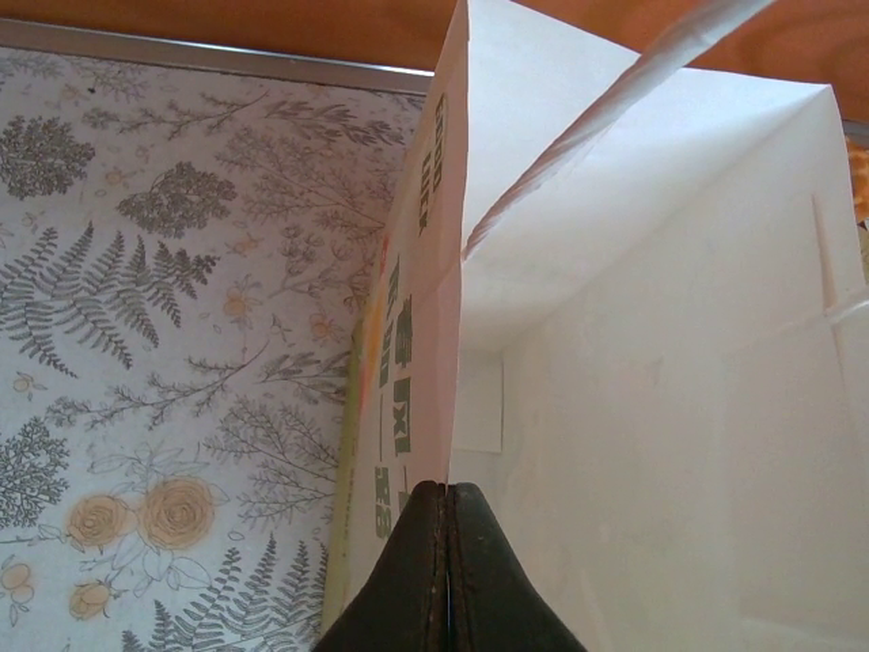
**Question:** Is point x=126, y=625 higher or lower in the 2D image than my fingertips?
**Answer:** Lower

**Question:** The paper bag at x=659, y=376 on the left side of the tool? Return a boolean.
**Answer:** False

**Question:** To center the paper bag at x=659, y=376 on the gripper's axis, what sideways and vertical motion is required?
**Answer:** Right by 0.087 m, down by 0.041 m

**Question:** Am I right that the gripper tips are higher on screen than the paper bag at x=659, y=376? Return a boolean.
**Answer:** False

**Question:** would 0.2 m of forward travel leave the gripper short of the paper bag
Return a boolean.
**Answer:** False

